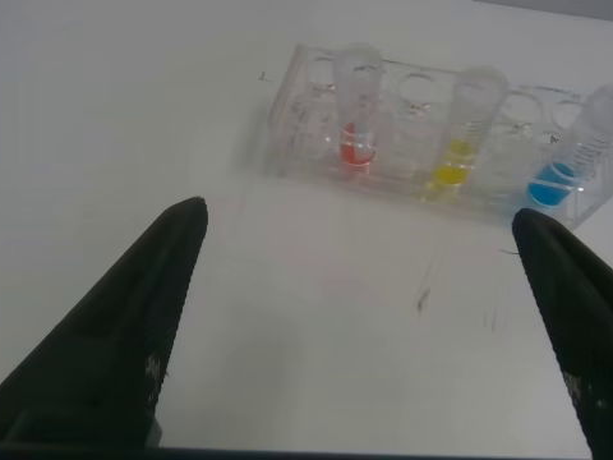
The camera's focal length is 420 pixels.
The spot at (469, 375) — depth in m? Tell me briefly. Maybe 0.282 m.
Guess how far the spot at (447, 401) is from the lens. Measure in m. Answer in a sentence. The camera is 0.276 m from the spot at (447, 401).
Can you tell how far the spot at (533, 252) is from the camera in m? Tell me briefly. Close to 0.107 m.
